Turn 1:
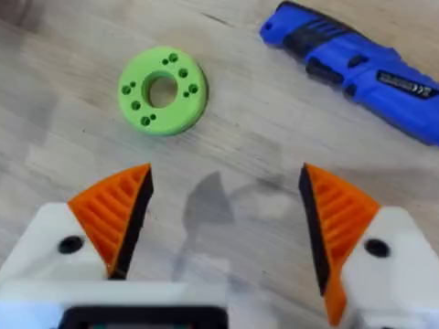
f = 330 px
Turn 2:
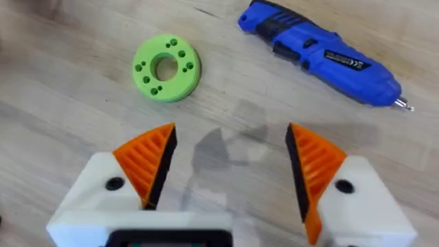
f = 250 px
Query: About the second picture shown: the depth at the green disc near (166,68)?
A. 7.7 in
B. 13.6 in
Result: B. 13.6 in
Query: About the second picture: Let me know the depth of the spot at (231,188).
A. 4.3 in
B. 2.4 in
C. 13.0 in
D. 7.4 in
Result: C. 13.0 in
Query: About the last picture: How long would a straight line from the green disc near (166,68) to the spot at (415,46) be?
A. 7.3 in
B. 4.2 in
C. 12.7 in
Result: C. 12.7 in
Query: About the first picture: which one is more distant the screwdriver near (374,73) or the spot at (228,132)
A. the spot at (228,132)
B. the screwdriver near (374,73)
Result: A. the spot at (228,132)
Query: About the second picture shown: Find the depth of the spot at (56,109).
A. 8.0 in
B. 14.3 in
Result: B. 14.3 in
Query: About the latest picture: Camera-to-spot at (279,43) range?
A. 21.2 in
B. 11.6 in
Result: B. 11.6 in
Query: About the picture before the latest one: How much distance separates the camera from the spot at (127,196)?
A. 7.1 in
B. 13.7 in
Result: A. 7.1 in
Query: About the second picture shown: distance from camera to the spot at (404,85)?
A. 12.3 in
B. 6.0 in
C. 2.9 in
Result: A. 12.3 in
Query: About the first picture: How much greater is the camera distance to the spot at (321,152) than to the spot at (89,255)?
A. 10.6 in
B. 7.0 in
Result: B. 7.0 in
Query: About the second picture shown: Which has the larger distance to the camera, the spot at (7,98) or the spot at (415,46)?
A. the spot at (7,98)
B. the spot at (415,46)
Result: A. the spot at (7,98)
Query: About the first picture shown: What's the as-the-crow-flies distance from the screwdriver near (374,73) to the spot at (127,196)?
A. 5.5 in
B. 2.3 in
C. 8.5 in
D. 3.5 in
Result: C. 8.5 in
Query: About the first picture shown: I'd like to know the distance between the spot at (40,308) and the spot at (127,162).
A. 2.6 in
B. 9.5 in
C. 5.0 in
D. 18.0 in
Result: B. 9.5 in
